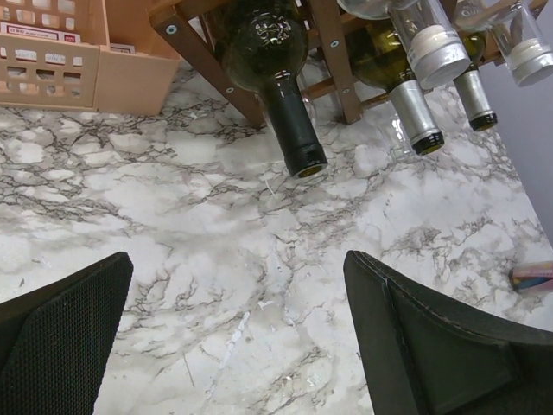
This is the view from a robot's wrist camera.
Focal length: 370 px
**Question:** Depth estimate for point (53, 340), please.
1. 3.4 inches 2. 1.9 inches
**Answer:** 1

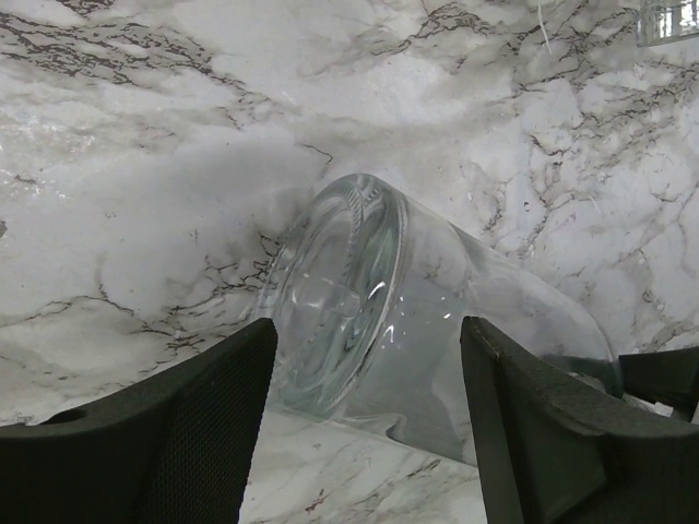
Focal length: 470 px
**Question:** Depth estimate for point (49, 45), please.
1. 6.9 inches 2. 4.1 inches 3. 11.7 inches
**Answer:** 1

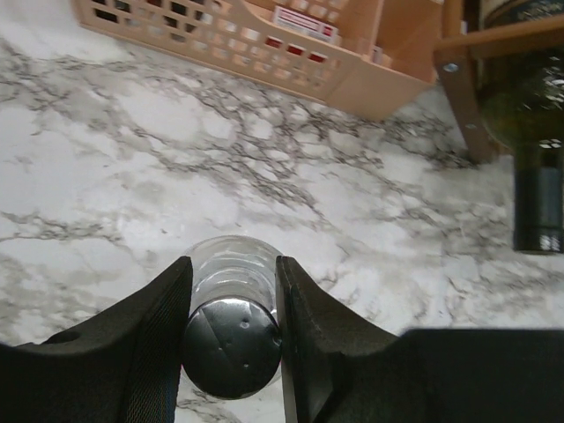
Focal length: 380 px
**Question:** Depth estimate for point (171, 326), please.
1. 3.9 inches 2. 8.0 inches
**Answer:** 1

